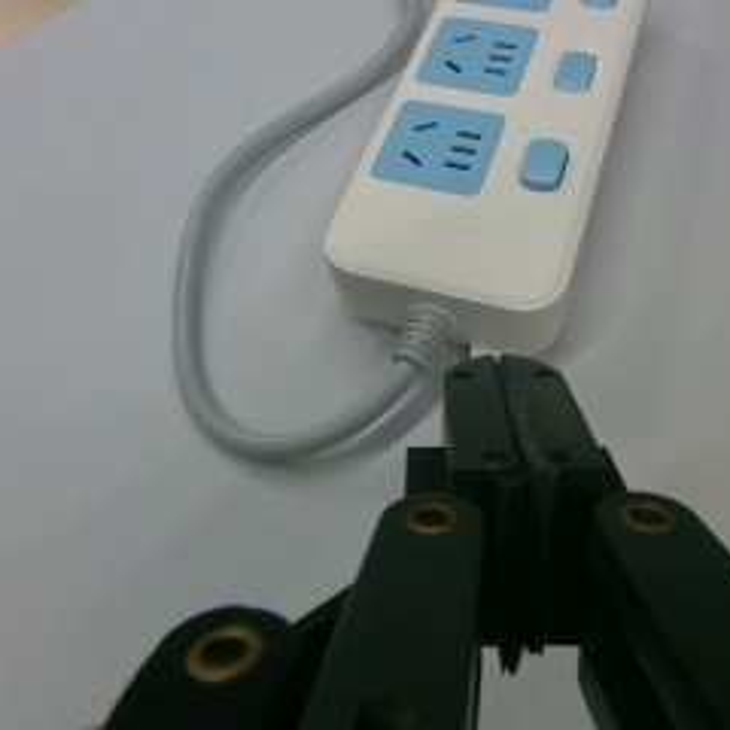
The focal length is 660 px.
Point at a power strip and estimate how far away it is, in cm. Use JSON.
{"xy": [454, 235], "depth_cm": 18.6}
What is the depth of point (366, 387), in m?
0.199
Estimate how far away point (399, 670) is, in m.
0.053
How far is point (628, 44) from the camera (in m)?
0.218
